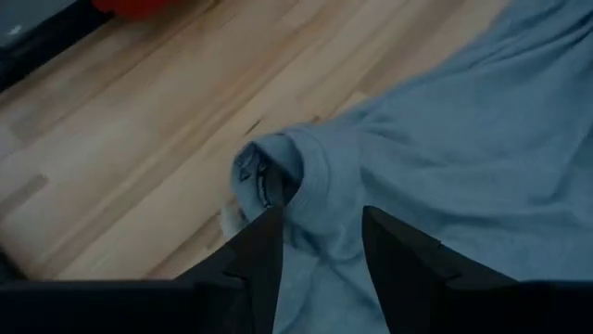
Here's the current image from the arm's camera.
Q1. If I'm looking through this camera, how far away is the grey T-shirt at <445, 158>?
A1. That's 28.1 cm.

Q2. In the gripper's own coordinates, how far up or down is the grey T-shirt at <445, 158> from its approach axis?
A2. Move the gripper 3.0 cm down.

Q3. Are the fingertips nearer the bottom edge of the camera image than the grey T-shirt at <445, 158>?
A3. Yes.

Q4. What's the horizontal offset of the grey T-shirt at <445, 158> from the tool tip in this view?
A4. My estimate is 12.7 cm right.

